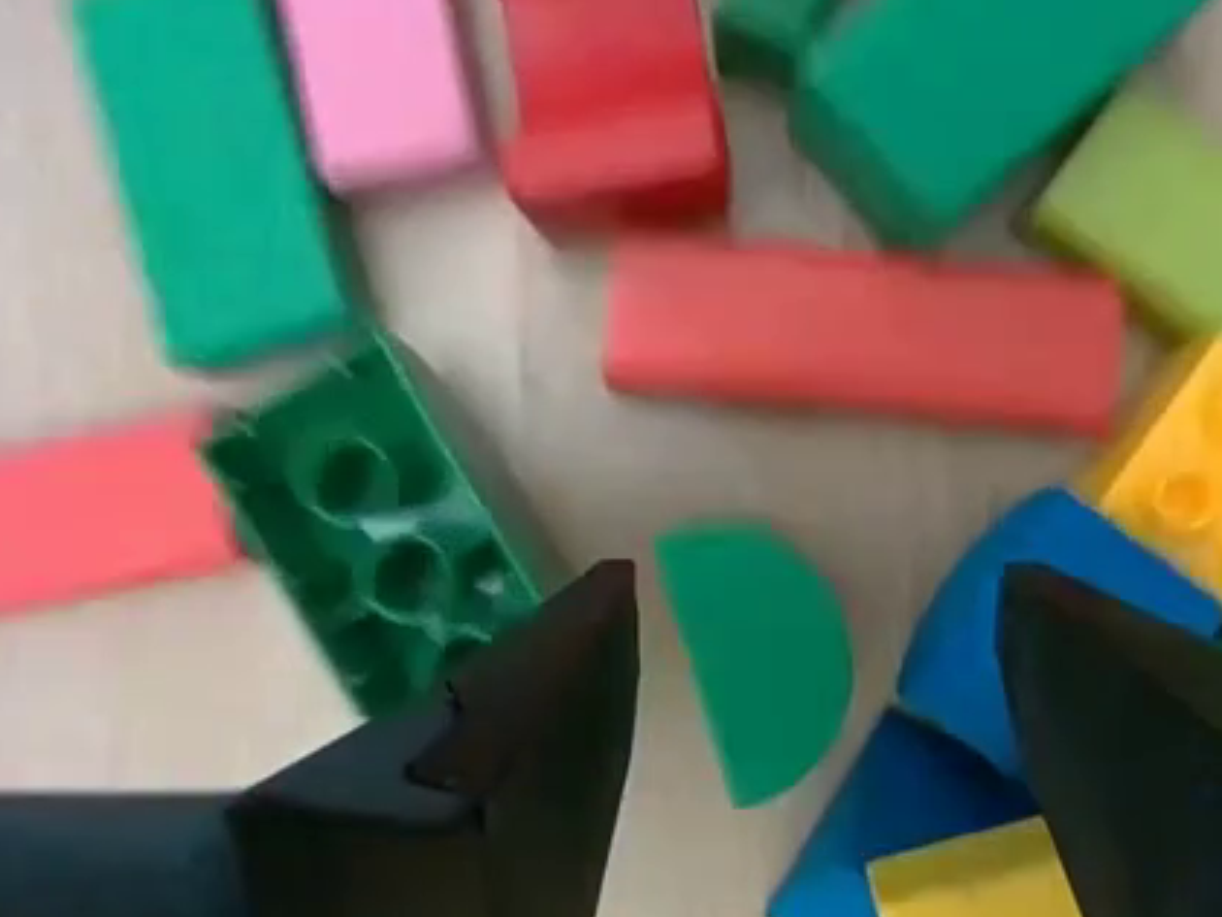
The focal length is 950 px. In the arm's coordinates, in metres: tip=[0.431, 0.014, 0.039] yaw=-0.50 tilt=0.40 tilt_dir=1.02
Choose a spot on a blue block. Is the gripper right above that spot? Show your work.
Blue block: pixel (961, 647)
Spot straight below the gripper: (801, 601)
Offset right in the image ≈ 0.023 m
Offset up in the image ≈ -0.007 m
Image right, in the arm's axes = (cos(yaw), sin(yaw)) = (cos(-0.50), sin(-0.50)) = (0.878, -0.479)
Image up, in the arm's axes = (-sin(yaw), cos(yaw)) = (0.479, 0.878)
Move = offset right × image right + offset up × image up = 0.023 × (0.878, -0.479) + (-0.007) × (0.479, 0.878) = (0.017, -0.017) m
Target = tip + move = (0.431, 0.014) + (0.017, -0.017) = (0.448, -0.003) m
Length of the move = √(0.017² + (-0.017)²) = 0.024 m
Lined up (within 0.02 m)? 0.024 ≥ 0.02, so no
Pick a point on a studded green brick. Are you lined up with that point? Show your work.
Studded green brick: pixel (379, 519)
Spot straight below the gripper: (801, 601)
Offset right in the image ≈ -0.059 m
Offset up in the image ≈ 0.011 m
Image right, in the arm's axes = (cos(yaw), sin(yaw)) = (cos(-0.50), sin(-0.50)) = (0.878, -0.479)
Image up, in the arm's axes = (-sin(yaw), cos(yaw)) = (0.479, 0.878)
Move = offset right × image right + offset up × image up = -0.059 × (0.878, -0.479) + 0.011 × (0.479, 0.878) = (-0.047, 0.038) m
Target = tip + move = (0.431, 0.014) + (-0.047, 0.038) = (0.384, 0.052) m
Length of the move = √((-0.047)² + 0.038²) = 0.060 m
Lined up (within 0.02 m)? 0.060 ≥ 0.02, so no
